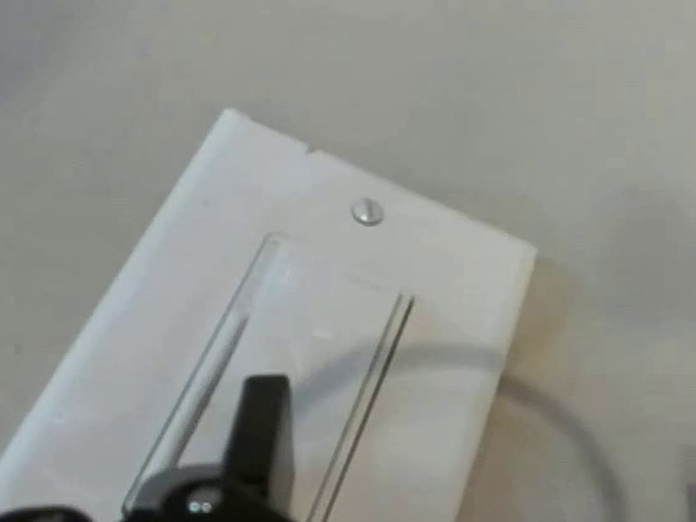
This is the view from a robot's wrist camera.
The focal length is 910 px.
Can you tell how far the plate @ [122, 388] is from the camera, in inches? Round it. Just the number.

7

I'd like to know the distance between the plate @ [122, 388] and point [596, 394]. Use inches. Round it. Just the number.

4

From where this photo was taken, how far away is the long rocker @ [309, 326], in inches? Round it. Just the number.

7

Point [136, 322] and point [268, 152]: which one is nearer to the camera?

point [136, 322]

